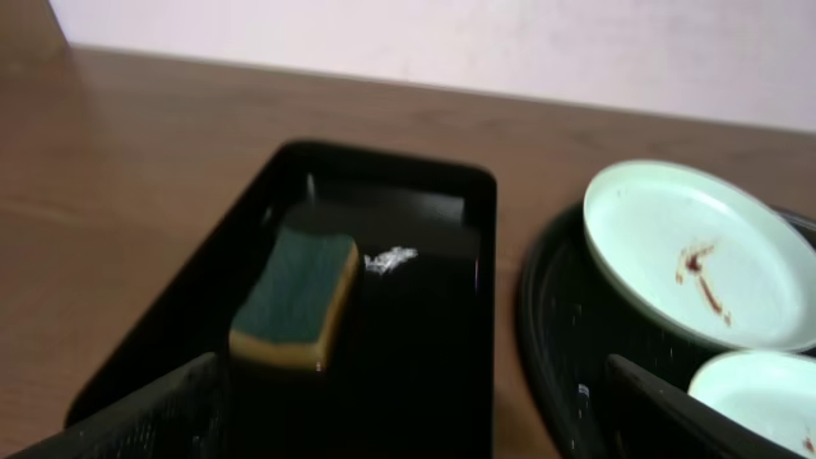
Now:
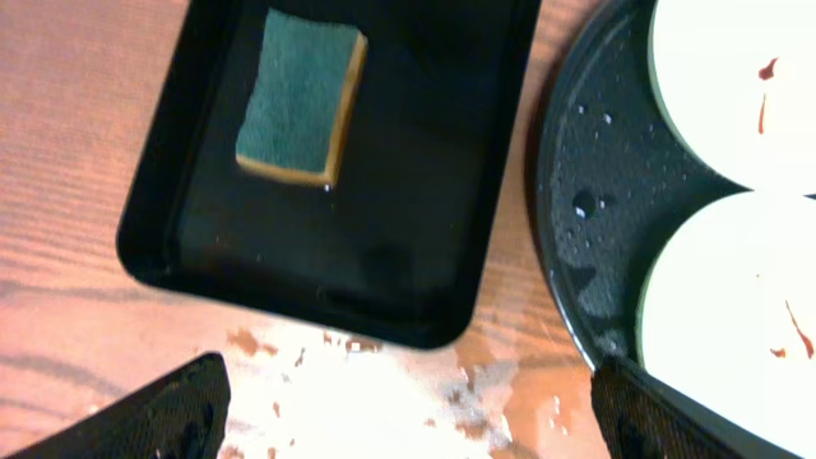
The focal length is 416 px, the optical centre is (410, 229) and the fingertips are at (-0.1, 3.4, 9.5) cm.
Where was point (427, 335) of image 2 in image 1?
out of view
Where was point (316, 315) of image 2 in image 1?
out of view
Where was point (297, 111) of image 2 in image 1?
[296, 297]
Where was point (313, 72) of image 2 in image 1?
[313, 269]
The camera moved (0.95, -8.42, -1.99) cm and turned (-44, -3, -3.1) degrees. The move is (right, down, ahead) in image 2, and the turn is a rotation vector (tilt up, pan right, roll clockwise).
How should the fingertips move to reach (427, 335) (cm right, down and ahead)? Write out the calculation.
Same point in image 1: out of view, so can't triangulate
Estimated depth ≈ 24.2 cm
Right of the camera = (x − centre x) × depth / focal length = (427 − 410) × 24.2 / 416 = 1.0 cm
Down from the camera = (y − centre y) × depth / focal length = (335 − 229) × 24.2 / 416 = 6.2 cm
Offset = (right, down, depth) − fingertips = (1.0, 6.2, 24.2) − (-0.1, 3.4, 9.5) = (1.1, 2.8, 14.7) cm
Would closing now pinch that exact spot? no
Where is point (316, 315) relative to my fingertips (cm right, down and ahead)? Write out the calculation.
Same point in image 1: out of view, so can't triangulate
Estimated depth ≈ 24.1 cm
Right of the camera = (x − centre x) × depth / focal length = (316 − 410) × 24.1 / 416 = -5.4 cm
Down from the camera = (y − centre y) × depth / focal length = (315 − 229) × 24.1 / 416 = 5.0 cm
Offset = (right, down, depth) − fingertips = (-5.4, 5.0, 24.1) − (-0.1, 3.4, 9.5) = (-5.3, 1.6, 14.6) cm
Would closing now pinch that exact spot? no
